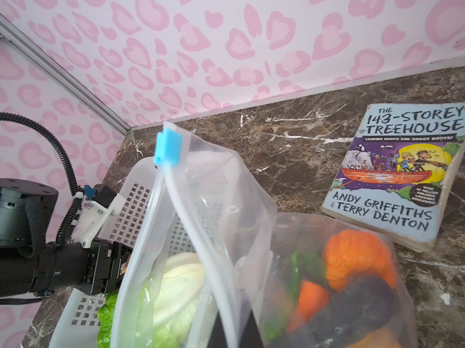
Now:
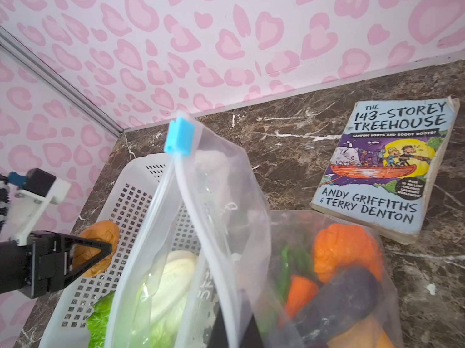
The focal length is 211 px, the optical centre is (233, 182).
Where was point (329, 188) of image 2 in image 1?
[340, 192]
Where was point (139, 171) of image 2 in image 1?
[147, 170]
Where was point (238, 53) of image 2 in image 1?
[248, 53]
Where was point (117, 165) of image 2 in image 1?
[125, 163]
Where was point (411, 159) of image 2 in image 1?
[426, 165]
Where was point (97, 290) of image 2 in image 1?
hidden
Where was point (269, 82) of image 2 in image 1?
[278, 82]
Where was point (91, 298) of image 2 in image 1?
[100, 297]
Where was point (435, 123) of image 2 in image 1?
[452, 127]
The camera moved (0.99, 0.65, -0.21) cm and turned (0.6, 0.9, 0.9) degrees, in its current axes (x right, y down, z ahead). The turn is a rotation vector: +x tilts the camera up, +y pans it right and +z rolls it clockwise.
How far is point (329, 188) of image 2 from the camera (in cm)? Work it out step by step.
Same point in image 1: (340, 192)
Lens distortion: small
With the camera's turn undone = (340, 192) rotated by (-0.6, -0.9, -0.9) degrees = (336, 192)
Shift in x = 336 - 329 = 7 px, too small to triangulate
Estimated depth ~ 32.1 cm
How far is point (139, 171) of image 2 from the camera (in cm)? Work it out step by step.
Same point in image 1: (147, 170)
Lens distortion: small
With the camera's turn undone = (147, 170) rotated by (-0.6, -0.9, -0.9) degrees = (143, 174)
Shift in x = 143 - 139 = 4 px, too small to triangulate
Estimated depth ~ 45.2 cm
